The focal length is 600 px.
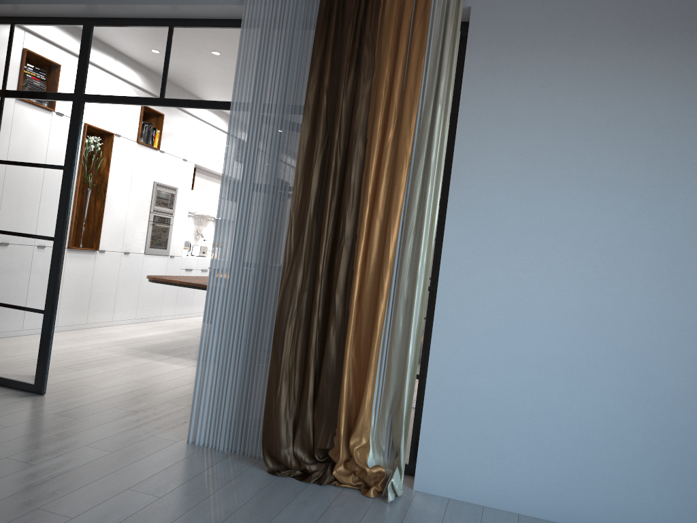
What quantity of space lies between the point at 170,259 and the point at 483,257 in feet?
21.4

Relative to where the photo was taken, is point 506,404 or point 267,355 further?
point 267,355

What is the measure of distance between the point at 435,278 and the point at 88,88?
9.20 feet

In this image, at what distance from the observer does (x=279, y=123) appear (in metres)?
3.60

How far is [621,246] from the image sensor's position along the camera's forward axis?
10.2ft

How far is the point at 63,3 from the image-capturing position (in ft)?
13.5

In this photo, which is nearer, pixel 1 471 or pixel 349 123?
pixel 1 471

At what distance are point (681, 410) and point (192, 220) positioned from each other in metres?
8.64

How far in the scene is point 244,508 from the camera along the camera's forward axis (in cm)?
281

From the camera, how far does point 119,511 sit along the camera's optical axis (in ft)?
8.62

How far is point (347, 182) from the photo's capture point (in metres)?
3.39

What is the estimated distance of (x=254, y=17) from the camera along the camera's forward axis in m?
3.70

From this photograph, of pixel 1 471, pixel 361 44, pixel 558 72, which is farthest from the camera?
pixel 361 44

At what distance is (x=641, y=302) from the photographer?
3.06 metres

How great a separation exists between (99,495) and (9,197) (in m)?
2.61

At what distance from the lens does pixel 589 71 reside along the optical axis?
10.5ft

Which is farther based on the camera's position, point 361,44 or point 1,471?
point 361,44

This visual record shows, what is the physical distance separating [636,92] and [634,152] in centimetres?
32

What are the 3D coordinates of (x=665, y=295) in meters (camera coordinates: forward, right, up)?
(3.04, 1.59, -0.25)

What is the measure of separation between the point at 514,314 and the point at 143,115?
22.0 feet

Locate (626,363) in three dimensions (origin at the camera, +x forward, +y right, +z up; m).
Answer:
(3.07, 1.41, -0.60)

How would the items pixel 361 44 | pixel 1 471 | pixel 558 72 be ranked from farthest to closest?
1. pixel 361 44
2. pixel 558 72
3. pixel 1 471

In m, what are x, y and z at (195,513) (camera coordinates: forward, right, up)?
(2.69, -0.68, -1.20)
